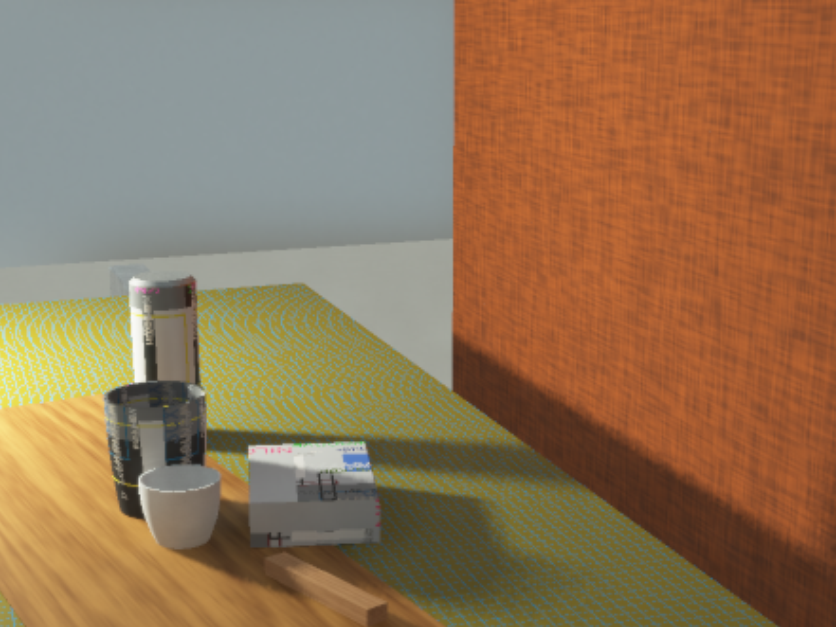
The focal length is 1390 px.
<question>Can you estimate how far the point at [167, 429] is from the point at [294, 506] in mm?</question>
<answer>about 107 mm</answer>
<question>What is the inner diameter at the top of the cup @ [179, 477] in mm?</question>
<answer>about 51 mm</answer>
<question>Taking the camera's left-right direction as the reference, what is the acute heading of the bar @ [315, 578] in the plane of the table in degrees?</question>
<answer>about 49°</answer>
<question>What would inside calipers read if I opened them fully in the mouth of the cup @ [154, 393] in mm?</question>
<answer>about 66 mm</answer>
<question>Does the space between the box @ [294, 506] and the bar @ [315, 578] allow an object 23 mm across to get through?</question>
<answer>yes</answer>
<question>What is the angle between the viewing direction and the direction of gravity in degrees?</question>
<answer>about 77°</answer>
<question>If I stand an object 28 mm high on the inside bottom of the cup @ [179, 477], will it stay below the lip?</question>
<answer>yes</answer>
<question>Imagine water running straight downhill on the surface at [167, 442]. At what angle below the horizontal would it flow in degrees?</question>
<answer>about 87°</answer>
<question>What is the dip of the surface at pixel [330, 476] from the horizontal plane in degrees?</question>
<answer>about 0°</answer>
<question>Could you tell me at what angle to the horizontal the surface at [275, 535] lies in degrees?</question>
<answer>about 90°</answer>
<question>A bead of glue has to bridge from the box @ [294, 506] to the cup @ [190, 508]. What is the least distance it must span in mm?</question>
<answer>about 19 mm</answer>
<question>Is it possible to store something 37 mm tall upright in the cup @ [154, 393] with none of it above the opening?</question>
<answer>yes</answer>
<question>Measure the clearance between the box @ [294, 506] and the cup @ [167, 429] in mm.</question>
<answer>about 31 mm</answer>
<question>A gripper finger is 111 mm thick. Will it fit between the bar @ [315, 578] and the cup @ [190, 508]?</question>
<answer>no</answer>
